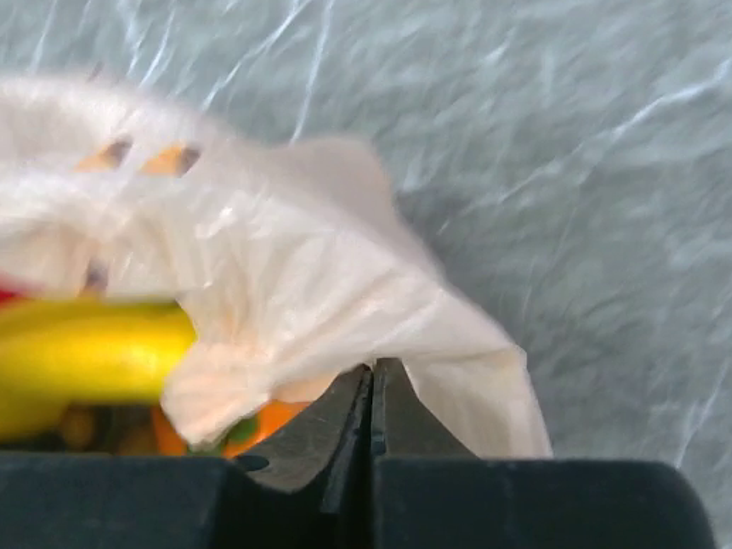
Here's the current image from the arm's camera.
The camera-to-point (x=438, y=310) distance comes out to 0.146 m.
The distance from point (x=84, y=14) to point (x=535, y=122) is 0.281 m.
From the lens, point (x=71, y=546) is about 0.031 m away.
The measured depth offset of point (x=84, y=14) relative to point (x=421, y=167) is 0.067 m.
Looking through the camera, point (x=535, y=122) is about 0.273 m away.
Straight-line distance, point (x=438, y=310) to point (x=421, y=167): 0.154 m.
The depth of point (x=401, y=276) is 0.146 m.
